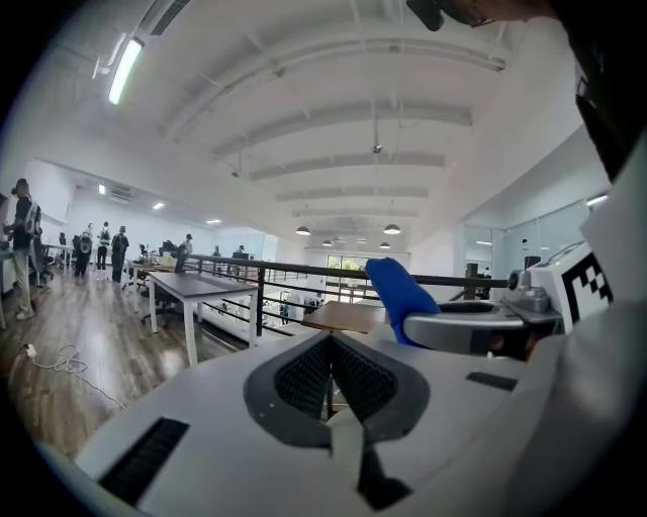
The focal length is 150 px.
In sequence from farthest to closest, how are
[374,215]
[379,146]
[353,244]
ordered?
[353,244]
[374,215]
[379,146]

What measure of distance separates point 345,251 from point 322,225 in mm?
1466

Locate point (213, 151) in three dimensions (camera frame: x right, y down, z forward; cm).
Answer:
(-267.6, -253.0, 271.1)

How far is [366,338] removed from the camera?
0.093 metres

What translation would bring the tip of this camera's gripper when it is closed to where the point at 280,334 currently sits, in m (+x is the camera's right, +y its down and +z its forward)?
(-0.562, 0.879, 1.586)

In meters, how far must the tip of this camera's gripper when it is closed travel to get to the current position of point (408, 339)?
0.070

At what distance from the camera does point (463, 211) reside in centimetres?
225.6

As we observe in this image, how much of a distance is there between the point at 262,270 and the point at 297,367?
1.742 m

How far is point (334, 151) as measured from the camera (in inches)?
122.86

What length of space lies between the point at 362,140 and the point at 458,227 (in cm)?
301.0

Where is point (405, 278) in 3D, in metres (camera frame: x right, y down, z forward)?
(0.074, 0.019, 0.132)

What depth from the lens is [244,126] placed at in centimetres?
219.9

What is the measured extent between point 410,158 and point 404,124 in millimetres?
1042

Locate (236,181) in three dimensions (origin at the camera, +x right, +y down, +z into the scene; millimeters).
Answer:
(-2640, -2251, 3820)

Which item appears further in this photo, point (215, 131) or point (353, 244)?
point (353, 244)

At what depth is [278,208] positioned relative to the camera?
212.58 inches

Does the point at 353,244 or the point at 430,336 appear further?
the point at 353,244

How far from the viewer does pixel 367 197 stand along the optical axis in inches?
184.30

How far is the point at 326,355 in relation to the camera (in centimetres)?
9.4

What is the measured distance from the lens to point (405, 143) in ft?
8.275

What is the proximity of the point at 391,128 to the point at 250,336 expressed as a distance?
391.8cm

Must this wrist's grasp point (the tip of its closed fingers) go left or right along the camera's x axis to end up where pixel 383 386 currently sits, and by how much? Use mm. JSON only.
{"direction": "right", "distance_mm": 18}

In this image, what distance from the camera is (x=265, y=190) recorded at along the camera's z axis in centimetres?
472.5

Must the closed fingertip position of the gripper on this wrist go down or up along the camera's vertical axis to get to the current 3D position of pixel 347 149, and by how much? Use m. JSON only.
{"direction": "up", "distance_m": 2.509}

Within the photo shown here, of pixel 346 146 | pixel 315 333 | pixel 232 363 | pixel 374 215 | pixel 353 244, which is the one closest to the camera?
pixel 232 363

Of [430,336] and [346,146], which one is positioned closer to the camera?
[430,336]

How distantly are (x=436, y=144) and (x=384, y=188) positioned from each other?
195.0 cm
